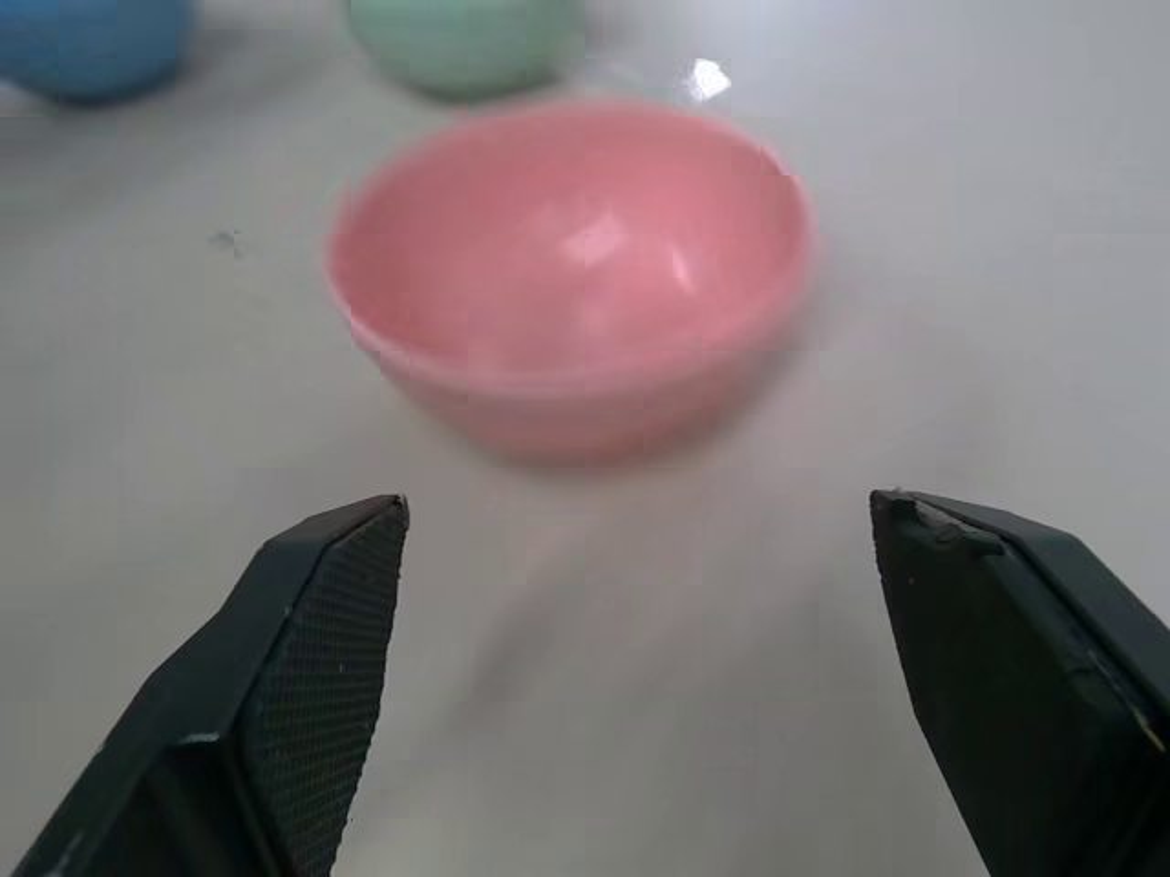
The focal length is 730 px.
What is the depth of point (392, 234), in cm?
21.8
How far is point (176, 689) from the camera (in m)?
0.06
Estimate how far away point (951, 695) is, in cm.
7.9
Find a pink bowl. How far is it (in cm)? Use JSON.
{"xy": [571, 274], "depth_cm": 24.0}
